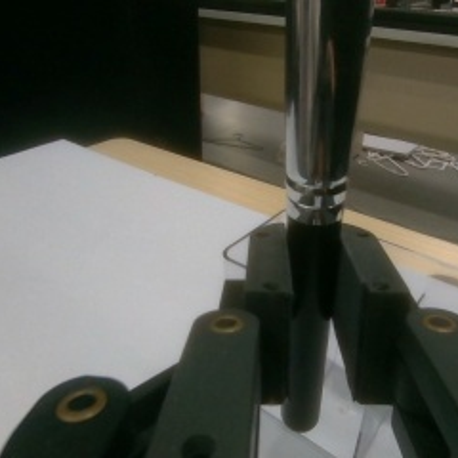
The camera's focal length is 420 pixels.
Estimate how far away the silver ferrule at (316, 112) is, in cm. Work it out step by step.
Real span ~ 1.0 cm
Opposite edges: (287, 112), (355, 112)
Apparent span = 355 - 287 = 68 px
Distance from the camera = focal length * real span / apparent span = 420 * 1.0 / 68 = 6.2 cm
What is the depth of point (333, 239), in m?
0.084
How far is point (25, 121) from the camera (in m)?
0.943
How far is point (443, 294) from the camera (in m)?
0.195
